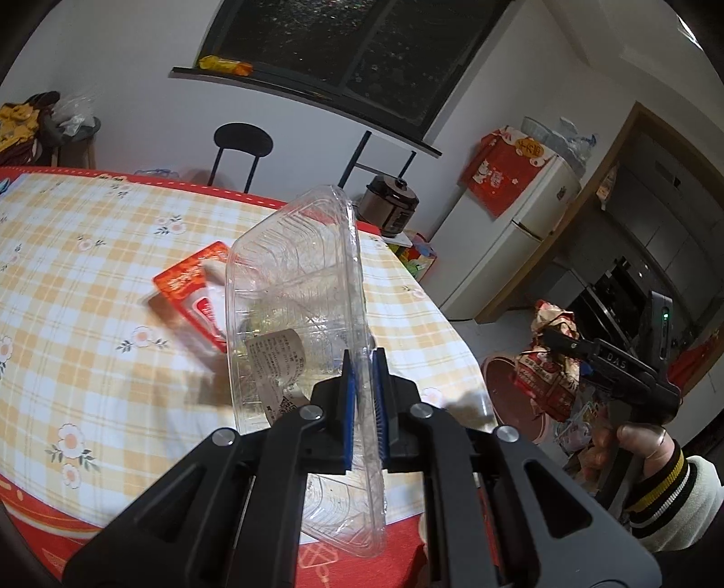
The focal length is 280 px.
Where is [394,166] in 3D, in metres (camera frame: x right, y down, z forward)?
(0.193, -0.747, 1.563)

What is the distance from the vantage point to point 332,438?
71mm

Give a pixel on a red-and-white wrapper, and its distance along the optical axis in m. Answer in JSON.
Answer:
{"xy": [199, 289], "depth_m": 0.294}

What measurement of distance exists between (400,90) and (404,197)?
731 millimetres

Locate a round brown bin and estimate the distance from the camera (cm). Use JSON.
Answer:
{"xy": [502, 385], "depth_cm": 66.8}

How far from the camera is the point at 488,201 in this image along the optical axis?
1.554 meters

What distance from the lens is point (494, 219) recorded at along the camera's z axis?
1528 mm

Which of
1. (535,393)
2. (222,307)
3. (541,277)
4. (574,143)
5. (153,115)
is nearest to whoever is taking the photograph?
(535,393)

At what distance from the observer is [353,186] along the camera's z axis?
1.573m

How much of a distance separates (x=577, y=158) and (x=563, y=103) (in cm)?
65.6

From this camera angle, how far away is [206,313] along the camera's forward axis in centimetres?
27.8

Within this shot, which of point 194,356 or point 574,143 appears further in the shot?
point 574,143

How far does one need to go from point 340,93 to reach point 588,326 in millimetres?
3279

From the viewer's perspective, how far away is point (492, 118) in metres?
1.477

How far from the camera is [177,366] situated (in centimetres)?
25.9

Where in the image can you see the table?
(91, 271)

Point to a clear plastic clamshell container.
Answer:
[294, 289]

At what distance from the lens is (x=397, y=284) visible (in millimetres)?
568

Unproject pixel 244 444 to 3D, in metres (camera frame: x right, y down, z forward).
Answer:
(-0.034, 0.045, 0.066)

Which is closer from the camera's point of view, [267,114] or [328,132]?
[267,114]

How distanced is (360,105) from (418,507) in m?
1.667

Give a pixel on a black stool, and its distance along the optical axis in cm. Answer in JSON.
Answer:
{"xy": [242, 144], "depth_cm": 89.1}
